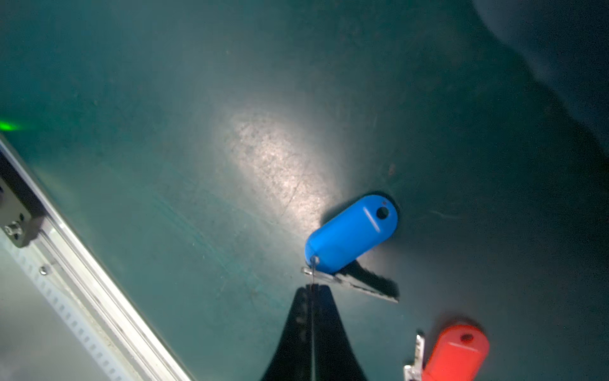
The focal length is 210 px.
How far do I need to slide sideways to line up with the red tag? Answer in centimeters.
7.2 cm right, approximately.
